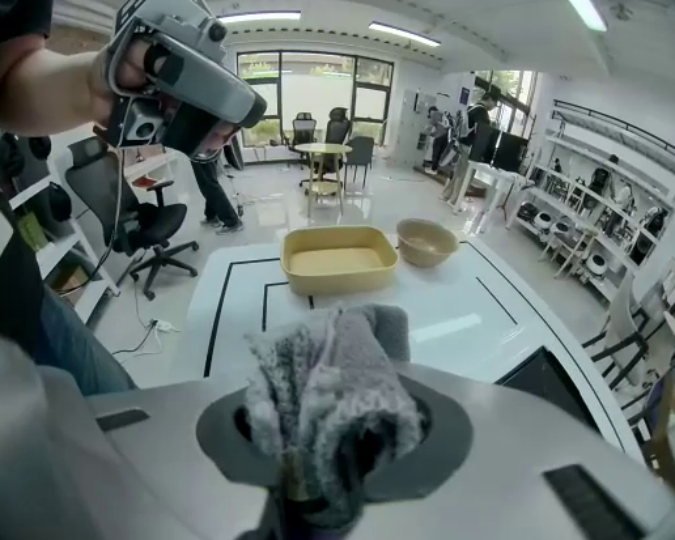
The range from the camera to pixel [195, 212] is 2.2 m.
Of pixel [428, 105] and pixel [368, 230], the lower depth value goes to pixel [368, 230].
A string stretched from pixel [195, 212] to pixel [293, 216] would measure 1.4 m.
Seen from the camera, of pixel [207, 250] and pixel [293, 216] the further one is pixel [293, 216].
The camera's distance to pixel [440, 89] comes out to 3.5 m.
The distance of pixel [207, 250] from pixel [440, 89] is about 6.1 m.
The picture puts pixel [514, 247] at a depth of 2.1 m.
